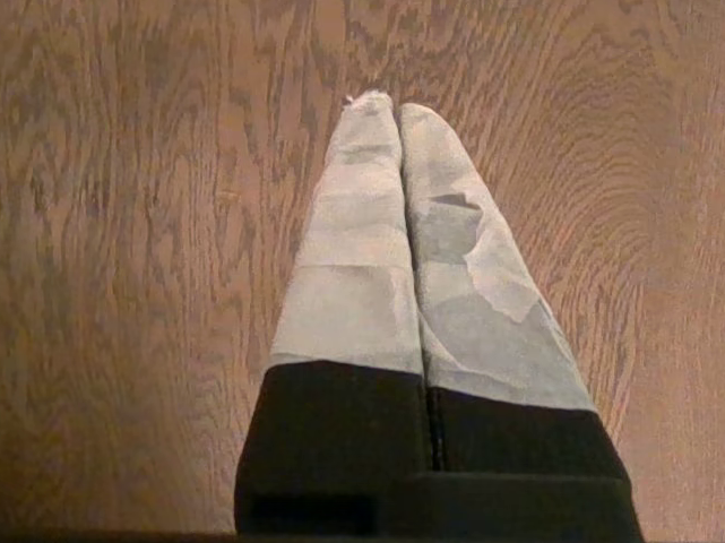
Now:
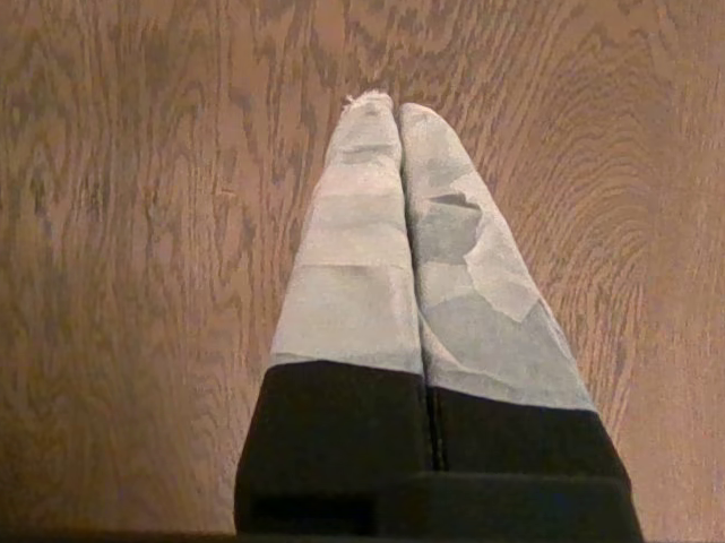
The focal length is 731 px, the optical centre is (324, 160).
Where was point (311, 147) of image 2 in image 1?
[312, 147]
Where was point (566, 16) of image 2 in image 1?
[567, 16]
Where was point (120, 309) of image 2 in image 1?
[120, 309]
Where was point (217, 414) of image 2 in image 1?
[218, 414]
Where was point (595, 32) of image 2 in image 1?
[596, 32]
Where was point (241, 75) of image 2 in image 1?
[241, 75]
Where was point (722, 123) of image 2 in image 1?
[723, 124]
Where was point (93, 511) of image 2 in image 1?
[93, 512]
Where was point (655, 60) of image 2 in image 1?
[656, 60]
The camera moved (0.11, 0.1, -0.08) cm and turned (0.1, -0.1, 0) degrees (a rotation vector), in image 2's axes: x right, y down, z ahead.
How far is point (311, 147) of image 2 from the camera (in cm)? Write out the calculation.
Match in image 1: (312, 147)
Lens distortion: small
Without the rotation = (312, 147) rotated by (-0.1, 0.1, 0) degrees = (313, 148)
Shift in x = 313 - 311 = 2 px, too small to triangulate
Estimated depth: about 55.1 cm
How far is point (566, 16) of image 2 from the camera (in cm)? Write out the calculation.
Match in image 1: (567, 16)
Lens distortion: small
Without the rotation = (567, 16) rotated by (-0.1, 0.1, 0) degrees = (568, 17)
Shift in x = 568 - 566 = 2 px, too small to triangulate
Estimated depth: about 55.3 cm
